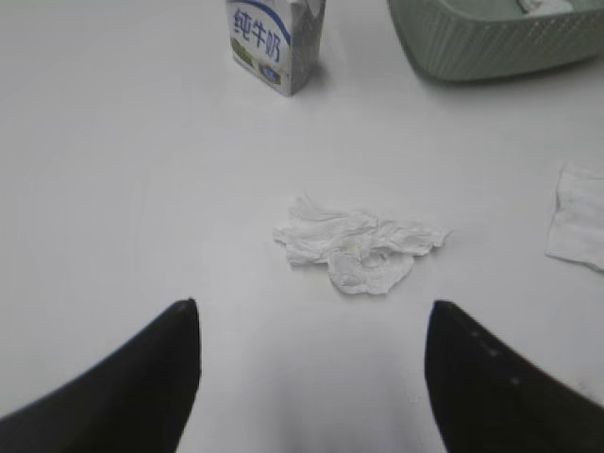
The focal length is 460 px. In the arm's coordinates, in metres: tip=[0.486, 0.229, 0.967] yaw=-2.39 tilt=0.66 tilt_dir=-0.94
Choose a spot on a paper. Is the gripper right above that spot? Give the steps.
Paper: at (368, 252)
Spot straight below the gripper: (280, 348)
Offset right in the picture: about 0.060 m
Offset up in the picture: about 0.064 m
Picture right, in the arm's axes = (cos(yaw), sin(yaw)) = (cos(-2.39), sin(-2.39)) = (-0.731, -0.683)
Picture up, in the arm's axes = (-sin(yaw), cos(yaw)) = (0.683, -0.731)
Move = offset right * picture right + offset up * picture up = 0.060 * (-0.731, -0.683) + 0.064 * (0.683, -0.731) = (0.000, -0.088) m
Goal = tip + move = (0.486, 0.229) + (0.000, -0.088) = (0.486, 0.141) m
Distance to move = sqrt(0.000^2 + (-0.088)^2) = 0.088 m
Lined up (within 0.02 m)? 0.088 >= 0.02, so no
